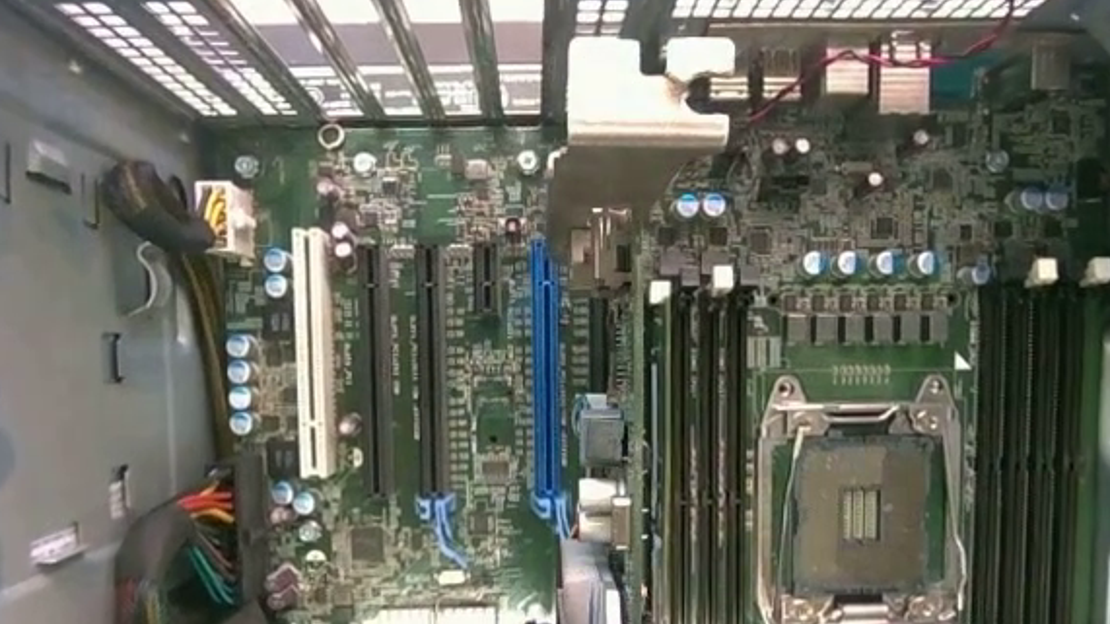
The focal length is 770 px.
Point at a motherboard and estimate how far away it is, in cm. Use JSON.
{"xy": [829, 372], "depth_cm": 28.0}
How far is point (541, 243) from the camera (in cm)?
26.9
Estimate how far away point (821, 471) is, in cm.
28.1
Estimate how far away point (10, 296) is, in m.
0.175
